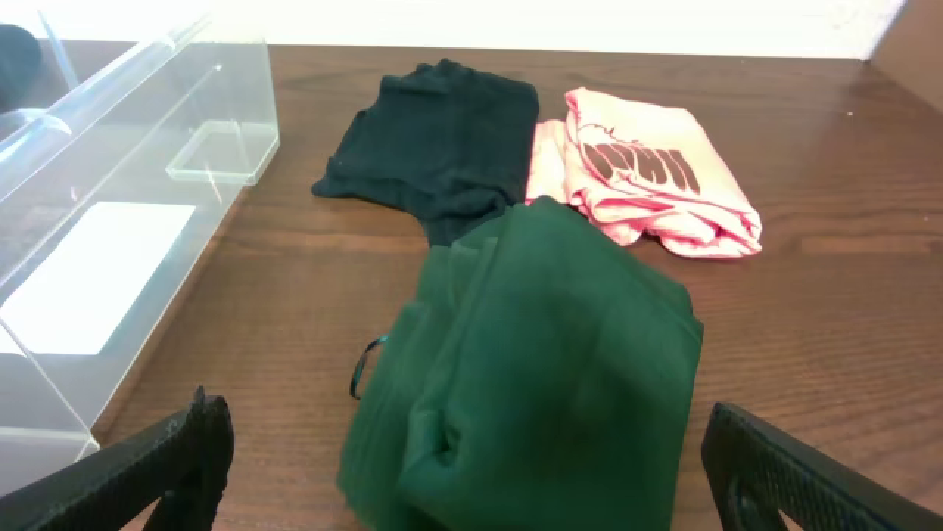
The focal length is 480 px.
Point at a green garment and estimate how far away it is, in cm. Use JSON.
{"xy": [516, 434], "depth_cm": 17.0}
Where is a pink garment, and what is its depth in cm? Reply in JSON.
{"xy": [626, 162], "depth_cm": 32.3}
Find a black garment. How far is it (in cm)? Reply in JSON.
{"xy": [430, 160], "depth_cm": 36.3}
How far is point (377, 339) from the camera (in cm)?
27.0
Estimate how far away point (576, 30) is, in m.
0.562
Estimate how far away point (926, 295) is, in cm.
31.0
